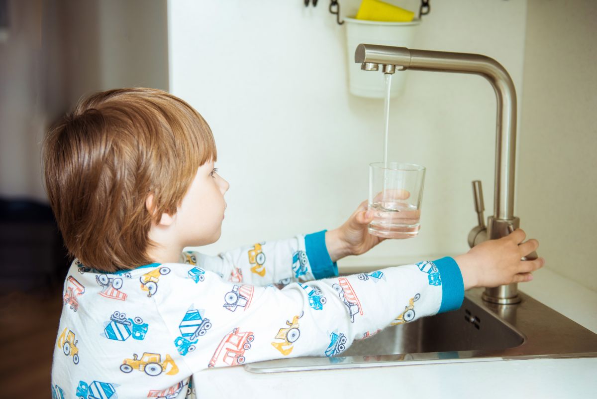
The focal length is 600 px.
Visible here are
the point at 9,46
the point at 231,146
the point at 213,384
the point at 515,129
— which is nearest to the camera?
the point at 213,384

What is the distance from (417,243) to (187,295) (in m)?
0.66

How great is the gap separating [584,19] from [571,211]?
0.33 metres

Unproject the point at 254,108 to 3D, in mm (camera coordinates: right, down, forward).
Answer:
(-84, -176, 1167)

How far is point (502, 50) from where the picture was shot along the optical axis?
3.94 ft

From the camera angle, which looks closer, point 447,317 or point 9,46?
point 447,317

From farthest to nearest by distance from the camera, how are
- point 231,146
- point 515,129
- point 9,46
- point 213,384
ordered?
point 9,46 → point 231,146 → point 515,129 → point 213,384

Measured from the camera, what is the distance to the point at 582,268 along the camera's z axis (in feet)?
3.43

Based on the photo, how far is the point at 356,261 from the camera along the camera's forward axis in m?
1.20

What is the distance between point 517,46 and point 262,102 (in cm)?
52

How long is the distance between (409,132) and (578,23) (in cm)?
36

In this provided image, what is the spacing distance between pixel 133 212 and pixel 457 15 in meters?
0.77

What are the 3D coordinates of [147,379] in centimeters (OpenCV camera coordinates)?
(-18, 22, 72)

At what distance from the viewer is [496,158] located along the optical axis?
0.93m

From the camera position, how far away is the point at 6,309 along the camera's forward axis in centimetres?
308

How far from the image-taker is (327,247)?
104cm

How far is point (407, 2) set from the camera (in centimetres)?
115

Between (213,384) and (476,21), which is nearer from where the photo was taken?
(213,384)

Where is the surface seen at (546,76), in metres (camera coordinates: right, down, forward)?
(0.47, -0.23, 1.13)

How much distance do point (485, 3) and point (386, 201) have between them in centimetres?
55

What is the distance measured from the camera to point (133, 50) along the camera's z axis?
1789 millimetres

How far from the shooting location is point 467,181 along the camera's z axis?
125 centimetres

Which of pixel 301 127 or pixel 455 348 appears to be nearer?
pixel 455 348
